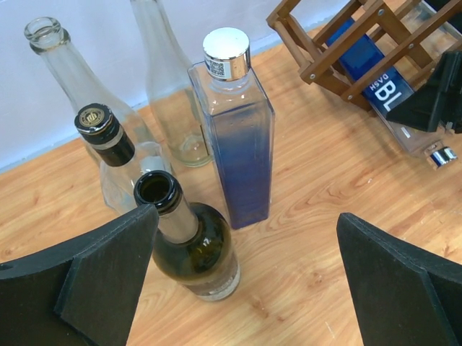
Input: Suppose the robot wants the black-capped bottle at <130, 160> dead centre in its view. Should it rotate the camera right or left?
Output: Left
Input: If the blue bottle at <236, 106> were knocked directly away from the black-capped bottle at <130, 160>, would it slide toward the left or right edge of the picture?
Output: Right
